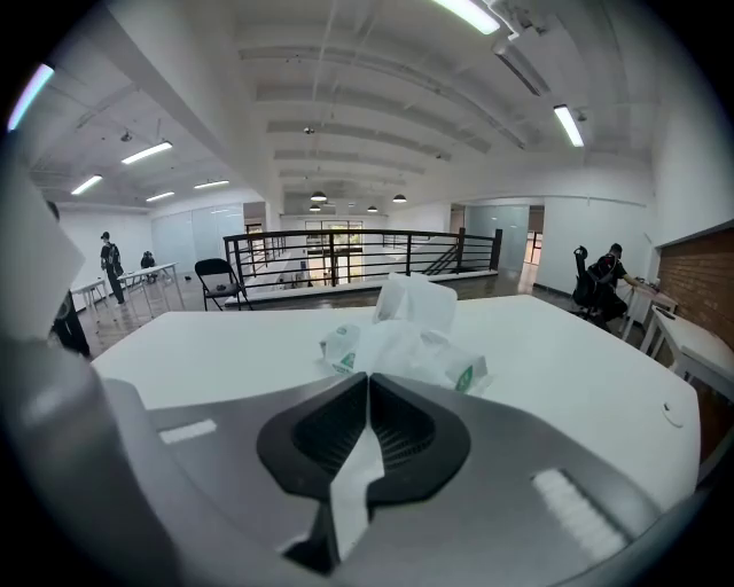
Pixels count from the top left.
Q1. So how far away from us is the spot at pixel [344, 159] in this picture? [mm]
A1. About 4560 mm.

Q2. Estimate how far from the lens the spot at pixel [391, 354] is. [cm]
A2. Roughly 12.7 cm.

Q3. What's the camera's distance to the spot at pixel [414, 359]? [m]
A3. It's 0.126 m away.

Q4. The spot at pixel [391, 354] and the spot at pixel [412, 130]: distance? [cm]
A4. Around 507.3 cm.

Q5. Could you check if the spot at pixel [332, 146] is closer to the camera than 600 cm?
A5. yep

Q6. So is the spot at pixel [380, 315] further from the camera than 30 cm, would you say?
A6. nope

